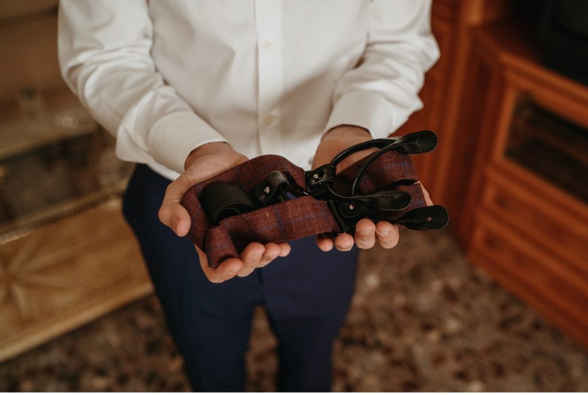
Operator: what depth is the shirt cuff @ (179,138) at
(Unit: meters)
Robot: 0.879 meters.
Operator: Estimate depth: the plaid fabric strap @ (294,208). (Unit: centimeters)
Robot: 82.6 centimeters.
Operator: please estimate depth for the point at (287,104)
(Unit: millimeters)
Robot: 959 millimeters.
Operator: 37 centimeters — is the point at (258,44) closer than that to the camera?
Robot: No.
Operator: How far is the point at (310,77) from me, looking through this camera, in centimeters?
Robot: 95.0 centimeters.
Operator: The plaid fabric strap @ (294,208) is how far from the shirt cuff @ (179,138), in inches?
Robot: 6.4 inches.
